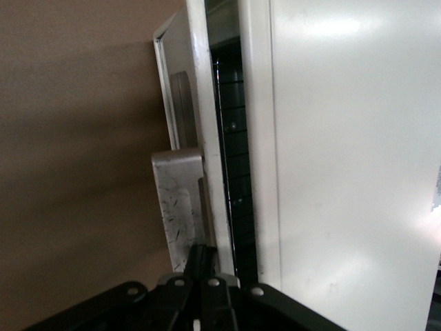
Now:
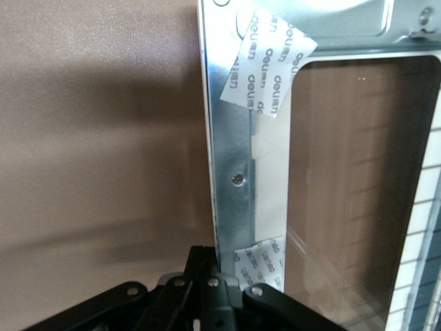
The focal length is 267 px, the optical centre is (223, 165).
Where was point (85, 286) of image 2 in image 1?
out of view
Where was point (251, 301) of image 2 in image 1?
on the gripper
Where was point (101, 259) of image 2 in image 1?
out of view
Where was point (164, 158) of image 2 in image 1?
out of view
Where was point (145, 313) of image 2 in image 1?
on the gripper
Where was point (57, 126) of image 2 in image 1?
out of view
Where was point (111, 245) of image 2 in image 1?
out of view
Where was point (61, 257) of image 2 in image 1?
out of view
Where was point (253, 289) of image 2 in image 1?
on the gripper
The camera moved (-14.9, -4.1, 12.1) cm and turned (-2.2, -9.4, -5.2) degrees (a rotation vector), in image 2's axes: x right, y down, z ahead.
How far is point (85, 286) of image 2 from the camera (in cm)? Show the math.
In image 1: out of view, so can't triangulate
Depth by eye ≈ 16.5 cm
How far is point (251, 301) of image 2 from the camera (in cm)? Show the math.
In image 1: it moves with the camera, so can't triangulate
Depth by eye ≈ 9.7 cm
